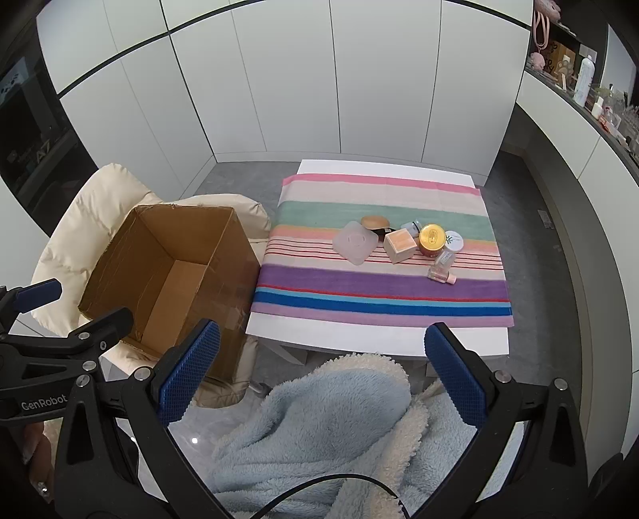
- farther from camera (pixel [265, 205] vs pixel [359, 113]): pixel [265, 205]
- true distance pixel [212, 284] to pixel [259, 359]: 607 mm
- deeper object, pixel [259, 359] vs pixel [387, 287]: pixel [259, 359]
